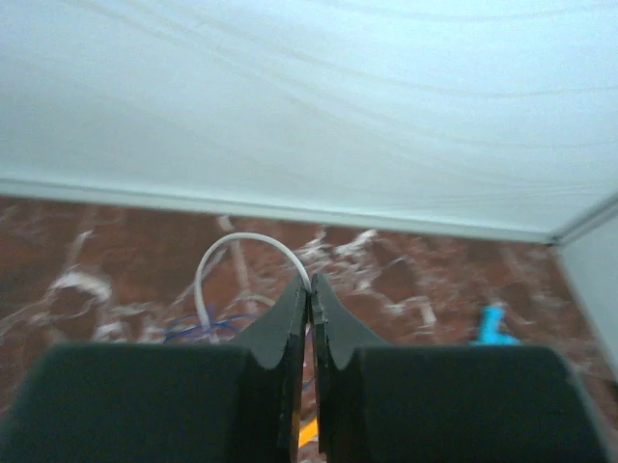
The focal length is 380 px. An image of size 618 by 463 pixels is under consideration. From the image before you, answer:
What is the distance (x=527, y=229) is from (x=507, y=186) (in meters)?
0.203

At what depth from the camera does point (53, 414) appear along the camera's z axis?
3.1cm

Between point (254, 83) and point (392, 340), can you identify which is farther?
point (392, 340)

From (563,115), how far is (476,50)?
0.654 feet

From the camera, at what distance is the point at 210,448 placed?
0.029m

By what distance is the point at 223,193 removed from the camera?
58.2 cm

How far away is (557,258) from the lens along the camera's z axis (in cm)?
77.7

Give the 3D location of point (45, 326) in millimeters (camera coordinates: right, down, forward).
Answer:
(-300, 106, 424)

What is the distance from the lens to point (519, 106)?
0.492 m

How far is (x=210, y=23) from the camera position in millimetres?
359

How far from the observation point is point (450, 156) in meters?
0.566

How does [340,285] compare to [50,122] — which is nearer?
[50,122]

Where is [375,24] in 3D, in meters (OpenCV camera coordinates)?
(0.065, -0.209, 0.375)

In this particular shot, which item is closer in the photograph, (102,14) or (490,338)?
(102,14)

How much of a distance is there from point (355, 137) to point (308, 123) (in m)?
0.071

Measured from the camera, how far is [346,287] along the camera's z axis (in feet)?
1.896

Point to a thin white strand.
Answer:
(244,235)

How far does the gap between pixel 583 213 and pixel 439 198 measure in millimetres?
356
